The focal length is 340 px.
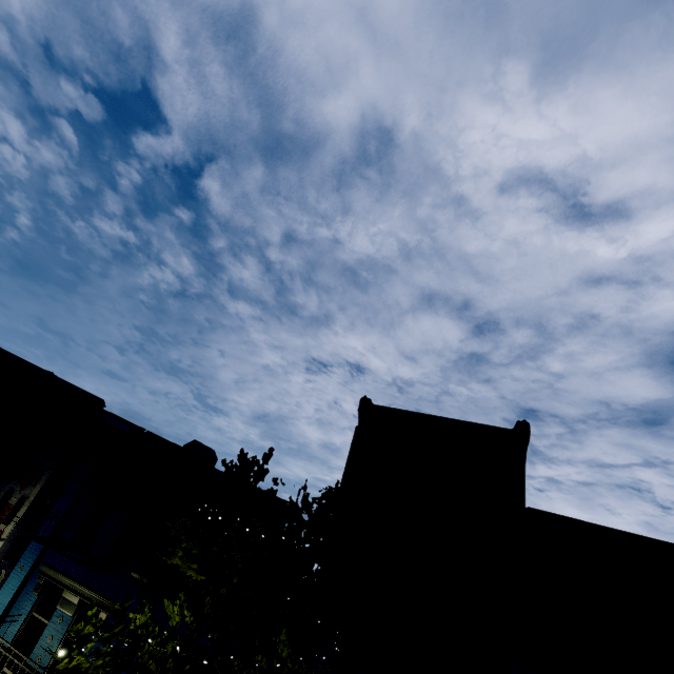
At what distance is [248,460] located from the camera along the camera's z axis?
7551 mm

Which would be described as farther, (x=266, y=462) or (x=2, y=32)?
(x=2, y=32)

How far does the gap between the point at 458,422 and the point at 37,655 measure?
15.0 metres

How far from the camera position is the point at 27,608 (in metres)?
11.2

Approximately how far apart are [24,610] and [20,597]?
52 cm

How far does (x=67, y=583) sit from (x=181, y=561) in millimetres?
8186

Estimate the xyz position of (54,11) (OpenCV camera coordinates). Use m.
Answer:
(-65.87, -75.92, 78.50)

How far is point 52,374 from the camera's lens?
2225cm

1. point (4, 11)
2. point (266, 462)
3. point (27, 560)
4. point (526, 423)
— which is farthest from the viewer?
point (4, 11)

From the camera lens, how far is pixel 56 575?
1140cm

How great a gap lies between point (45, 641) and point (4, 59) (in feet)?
399

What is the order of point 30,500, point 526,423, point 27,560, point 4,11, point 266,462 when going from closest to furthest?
point 266,462 → point 526,423 → point 27,560 → point 30,500 → point 4,11

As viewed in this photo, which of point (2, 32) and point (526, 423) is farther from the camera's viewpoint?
point (2, 32)

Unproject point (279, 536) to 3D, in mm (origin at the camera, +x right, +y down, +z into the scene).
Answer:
(-1126, 3914, 6609)

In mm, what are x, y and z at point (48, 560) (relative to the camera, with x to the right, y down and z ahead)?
(-10230, 7948, 11969)

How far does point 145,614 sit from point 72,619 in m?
5.92

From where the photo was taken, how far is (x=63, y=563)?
38.6 ft

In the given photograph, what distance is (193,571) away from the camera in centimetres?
684

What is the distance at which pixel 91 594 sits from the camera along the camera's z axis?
1077 cm

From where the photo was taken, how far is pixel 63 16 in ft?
262

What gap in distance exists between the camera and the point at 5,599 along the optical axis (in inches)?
446

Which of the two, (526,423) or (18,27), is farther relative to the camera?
(18,27)

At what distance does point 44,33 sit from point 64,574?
12115cm
